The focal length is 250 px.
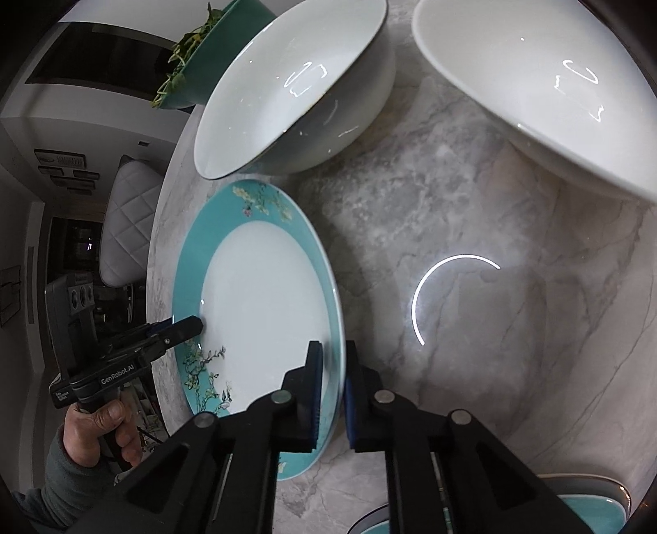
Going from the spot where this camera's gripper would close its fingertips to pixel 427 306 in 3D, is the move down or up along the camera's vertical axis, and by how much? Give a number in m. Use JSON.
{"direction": "up", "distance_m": 0.027}

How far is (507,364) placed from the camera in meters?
0.083

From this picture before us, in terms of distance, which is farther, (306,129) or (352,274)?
(352,274)

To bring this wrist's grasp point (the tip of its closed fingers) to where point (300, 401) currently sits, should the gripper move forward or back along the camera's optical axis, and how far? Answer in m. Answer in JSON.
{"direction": "back", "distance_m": 0.048}

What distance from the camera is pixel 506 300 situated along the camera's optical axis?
86 millimetres

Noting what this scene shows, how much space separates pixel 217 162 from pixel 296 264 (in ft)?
0.275

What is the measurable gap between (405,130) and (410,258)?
7.2 centimetres

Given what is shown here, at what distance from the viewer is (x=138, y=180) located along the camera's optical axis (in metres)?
0.669

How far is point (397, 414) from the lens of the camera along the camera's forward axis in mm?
70

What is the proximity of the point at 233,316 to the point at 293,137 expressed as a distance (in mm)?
150

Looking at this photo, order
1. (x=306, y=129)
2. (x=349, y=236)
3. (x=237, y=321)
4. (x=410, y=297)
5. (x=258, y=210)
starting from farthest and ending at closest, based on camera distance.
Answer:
(x=237, y=321) → (x=258, y=210) → (x=349, y=236) → (x=410, y=297) → (x=306, y=129)

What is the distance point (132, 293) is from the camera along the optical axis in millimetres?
2336

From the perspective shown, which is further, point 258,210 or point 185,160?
point 185,160

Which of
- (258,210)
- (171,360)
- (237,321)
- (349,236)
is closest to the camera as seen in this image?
(349,236)

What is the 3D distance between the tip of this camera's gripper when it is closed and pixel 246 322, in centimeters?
8.5

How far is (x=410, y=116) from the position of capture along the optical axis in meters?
0.113

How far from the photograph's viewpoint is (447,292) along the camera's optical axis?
102 millimetres

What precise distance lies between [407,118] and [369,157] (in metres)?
0.033

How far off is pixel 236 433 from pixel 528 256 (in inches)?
5.00

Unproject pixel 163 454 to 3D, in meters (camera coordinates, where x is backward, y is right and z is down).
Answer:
(-0.048, -0.048, 0.049)

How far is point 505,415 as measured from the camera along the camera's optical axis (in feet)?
0.262

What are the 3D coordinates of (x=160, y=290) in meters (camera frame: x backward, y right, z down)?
(-0.360, -0.289, 0.010)

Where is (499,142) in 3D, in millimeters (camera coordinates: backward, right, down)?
(-85, 80, -67)

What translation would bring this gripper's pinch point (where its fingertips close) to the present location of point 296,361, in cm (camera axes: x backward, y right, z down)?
(-2.2, -2.2, 1.2)

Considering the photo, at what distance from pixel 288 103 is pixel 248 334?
0.188 metres

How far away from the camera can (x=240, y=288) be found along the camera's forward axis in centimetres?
18.8

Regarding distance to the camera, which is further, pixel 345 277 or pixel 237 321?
pixel 237 321
